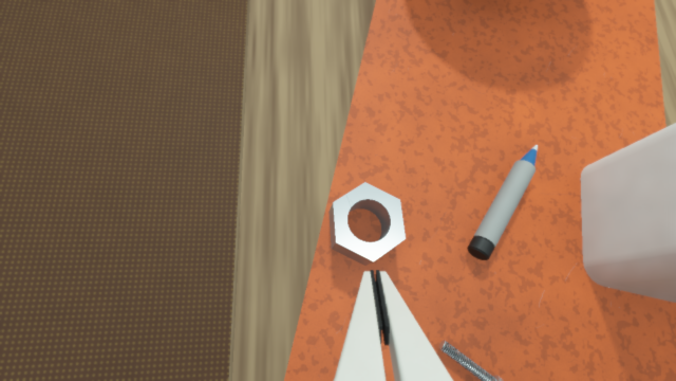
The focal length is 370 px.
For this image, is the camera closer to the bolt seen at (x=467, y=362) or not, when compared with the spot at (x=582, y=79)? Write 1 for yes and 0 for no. 1
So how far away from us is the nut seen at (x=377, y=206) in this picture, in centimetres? Approx. 21.5 cm
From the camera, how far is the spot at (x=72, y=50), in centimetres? Approx. 94.7 cm
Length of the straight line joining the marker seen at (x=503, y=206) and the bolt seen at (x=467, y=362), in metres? Approx. 0.092 m
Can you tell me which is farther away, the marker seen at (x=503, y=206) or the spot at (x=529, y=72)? The spot at (x=529, y=72)
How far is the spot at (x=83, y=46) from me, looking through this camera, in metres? Approx. 0.955 m
